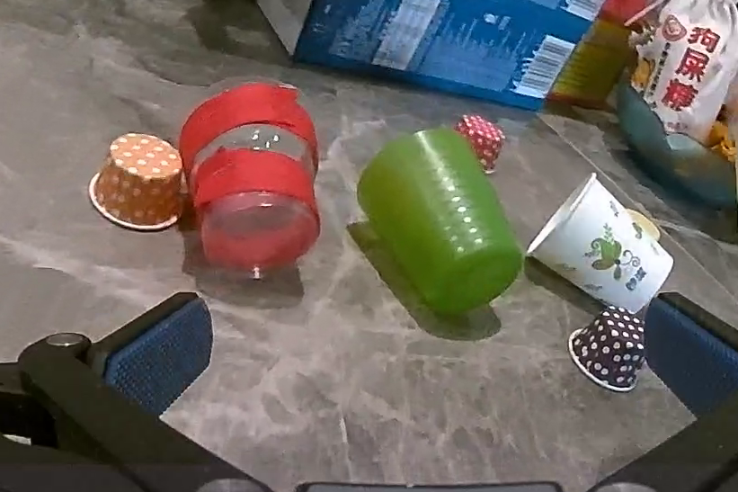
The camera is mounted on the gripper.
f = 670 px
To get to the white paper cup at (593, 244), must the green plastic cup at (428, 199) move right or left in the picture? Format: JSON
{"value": "right"}
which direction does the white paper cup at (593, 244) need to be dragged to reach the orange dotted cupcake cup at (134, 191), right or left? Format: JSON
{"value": "left"}
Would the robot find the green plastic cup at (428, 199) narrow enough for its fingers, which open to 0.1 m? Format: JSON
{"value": true}
